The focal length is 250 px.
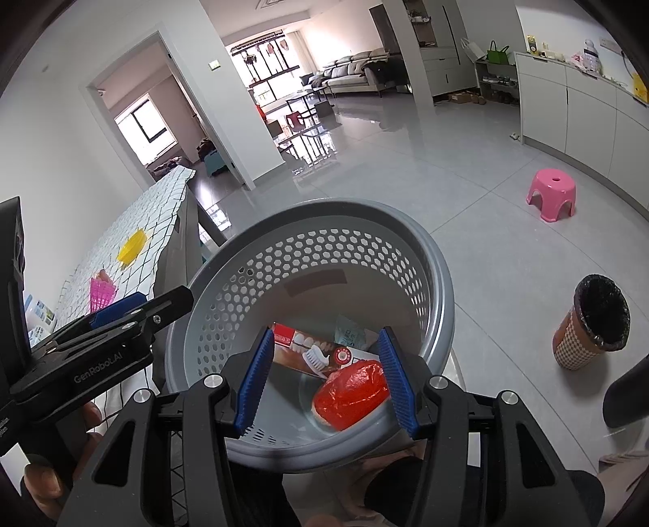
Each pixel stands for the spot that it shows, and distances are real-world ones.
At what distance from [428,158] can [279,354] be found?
6.013ft

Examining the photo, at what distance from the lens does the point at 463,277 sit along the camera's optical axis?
93.7 cm

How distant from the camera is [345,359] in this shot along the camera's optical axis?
12.66 inches

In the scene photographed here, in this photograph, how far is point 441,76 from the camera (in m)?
2.188

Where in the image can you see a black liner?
(592, 324)

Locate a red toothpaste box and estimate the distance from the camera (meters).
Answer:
[312, 350], 0.321 meters

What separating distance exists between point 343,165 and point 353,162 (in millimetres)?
88

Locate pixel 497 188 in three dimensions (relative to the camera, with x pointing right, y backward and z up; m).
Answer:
(1.040, -1.172, 0.528)

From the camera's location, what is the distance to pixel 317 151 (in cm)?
235.7

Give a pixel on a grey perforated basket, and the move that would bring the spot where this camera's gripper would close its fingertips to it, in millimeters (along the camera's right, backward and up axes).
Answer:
(324, 214), offset (-2, -144, 105)

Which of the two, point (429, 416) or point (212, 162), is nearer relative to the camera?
point (429, 416)

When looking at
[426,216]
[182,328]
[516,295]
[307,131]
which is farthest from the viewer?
[307,131]

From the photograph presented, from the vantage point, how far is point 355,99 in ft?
12.080

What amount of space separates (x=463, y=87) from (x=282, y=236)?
12.799ft

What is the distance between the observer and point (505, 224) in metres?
1.005

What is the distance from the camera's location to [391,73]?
304.2cm

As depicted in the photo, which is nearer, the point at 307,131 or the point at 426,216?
the point at 426,216

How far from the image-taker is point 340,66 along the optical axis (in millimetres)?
4198

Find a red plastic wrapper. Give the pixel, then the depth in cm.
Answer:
(351, 393), 21.8 cm

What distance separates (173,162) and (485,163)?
4.522 meters

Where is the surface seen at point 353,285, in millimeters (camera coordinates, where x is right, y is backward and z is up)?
(37, -337, -13)
